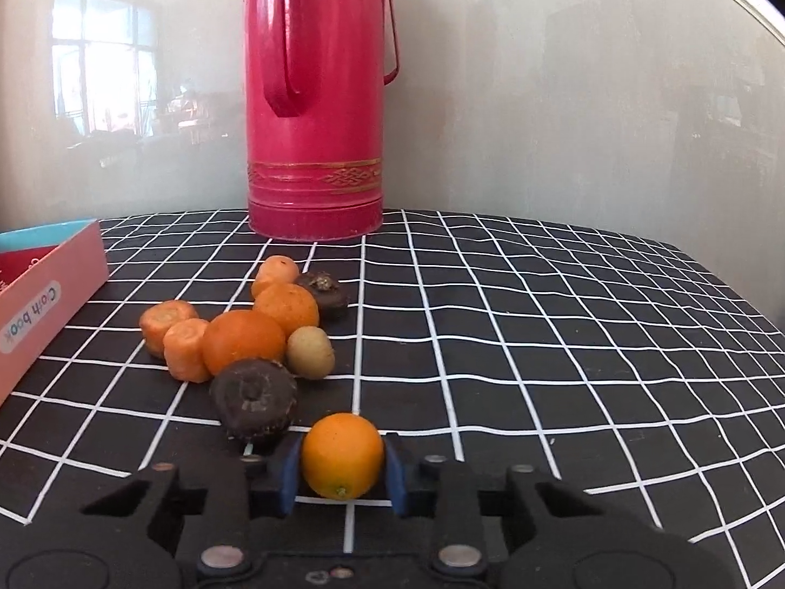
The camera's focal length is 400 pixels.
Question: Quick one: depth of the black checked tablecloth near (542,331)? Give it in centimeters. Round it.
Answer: 25 centimeters.

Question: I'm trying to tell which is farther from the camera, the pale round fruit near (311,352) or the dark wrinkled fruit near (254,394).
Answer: The pale round fruit.

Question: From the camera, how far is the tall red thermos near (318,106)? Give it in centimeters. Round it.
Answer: 31 centimeters.

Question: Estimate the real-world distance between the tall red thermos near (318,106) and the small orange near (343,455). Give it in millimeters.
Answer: 310 millimeters.

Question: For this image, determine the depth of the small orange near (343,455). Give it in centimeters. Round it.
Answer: 12 centimeters.

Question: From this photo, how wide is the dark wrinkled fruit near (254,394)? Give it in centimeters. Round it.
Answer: 4 centimeters.

